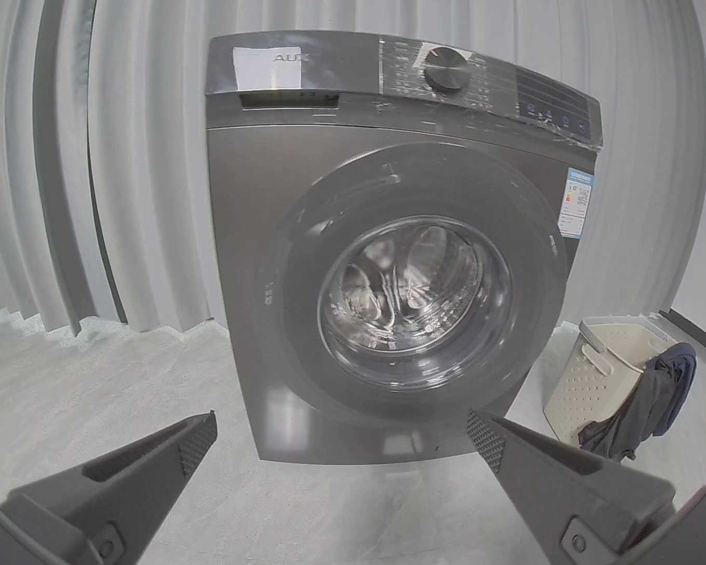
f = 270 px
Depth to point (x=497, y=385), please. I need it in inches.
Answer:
17.2 in
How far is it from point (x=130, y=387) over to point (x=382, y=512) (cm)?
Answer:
86.9 cm
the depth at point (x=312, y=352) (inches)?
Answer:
16.0 in
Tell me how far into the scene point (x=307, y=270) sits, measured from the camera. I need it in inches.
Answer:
13.9 in
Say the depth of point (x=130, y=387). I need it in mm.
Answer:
713 mm
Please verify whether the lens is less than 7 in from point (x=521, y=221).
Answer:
nope
